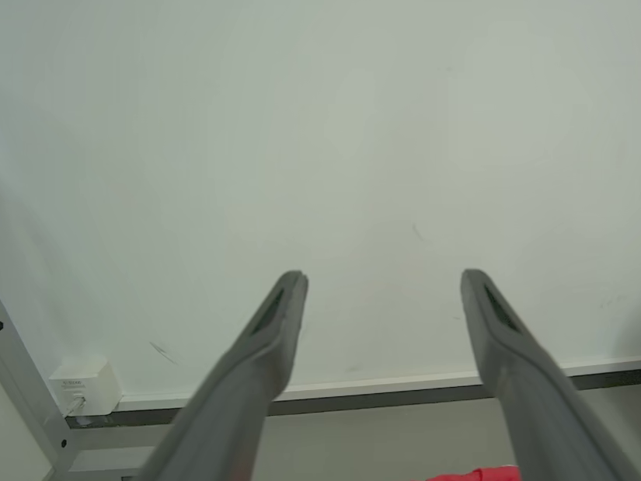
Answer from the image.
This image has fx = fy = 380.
Q1. Roughly how far is the spot at pixel [95, 41] from the spot at pixel [26, 374] in the actual scene?
A1. 475 millimetres.

Q2. What distance separates the spot at pixel [306, 364] from the spot at pixel [602, 185]?
A2. 598 millimetres.

Q3. Can you tell how far the spot at pixel [472, 397] is from the camera?
A3. 715 millimetres.

